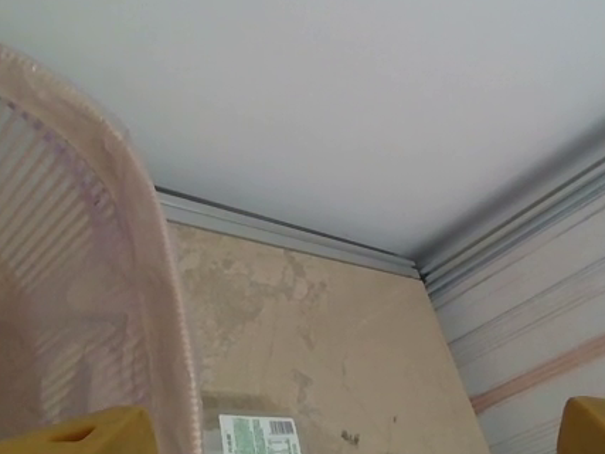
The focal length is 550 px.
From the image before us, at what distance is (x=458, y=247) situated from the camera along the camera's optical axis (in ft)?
3.425

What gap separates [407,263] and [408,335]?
0.189 metres

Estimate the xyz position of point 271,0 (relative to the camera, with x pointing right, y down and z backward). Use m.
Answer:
(-0.032, -0.233, -0.571)

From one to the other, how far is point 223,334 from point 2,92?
17.07 inches

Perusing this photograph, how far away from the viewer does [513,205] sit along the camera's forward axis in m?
0.979

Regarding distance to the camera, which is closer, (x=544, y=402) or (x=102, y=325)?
(x=102, y=325)

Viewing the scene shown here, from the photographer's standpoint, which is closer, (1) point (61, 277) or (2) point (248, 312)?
(1) point (61, 277)

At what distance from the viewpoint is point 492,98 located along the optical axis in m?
0.780

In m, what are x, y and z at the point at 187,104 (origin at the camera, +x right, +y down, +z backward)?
(-0.134, -0.144, -0.660)

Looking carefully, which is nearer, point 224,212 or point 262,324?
point 262,324

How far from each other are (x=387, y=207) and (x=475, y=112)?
23.4cm

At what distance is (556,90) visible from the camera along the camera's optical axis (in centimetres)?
79.9

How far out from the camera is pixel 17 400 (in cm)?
28.3

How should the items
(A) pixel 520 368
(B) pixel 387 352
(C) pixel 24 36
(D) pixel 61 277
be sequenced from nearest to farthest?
(D) pixel 61 277
(C) pixel 24 36
(B) pixel 387 352
(A) pixel 520 368

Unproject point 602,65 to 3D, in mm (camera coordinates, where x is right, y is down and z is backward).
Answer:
(443, -238, -777)

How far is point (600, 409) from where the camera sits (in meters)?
0.081

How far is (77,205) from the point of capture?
262 mm

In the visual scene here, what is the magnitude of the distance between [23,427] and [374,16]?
522mm

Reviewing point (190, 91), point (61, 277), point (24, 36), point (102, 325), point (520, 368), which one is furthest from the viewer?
point (520, 368)

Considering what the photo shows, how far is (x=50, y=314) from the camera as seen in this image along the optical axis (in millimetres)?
272

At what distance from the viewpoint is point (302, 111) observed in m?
0.714

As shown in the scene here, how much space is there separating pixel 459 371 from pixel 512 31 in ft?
1.994

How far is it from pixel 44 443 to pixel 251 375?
0.564 meters
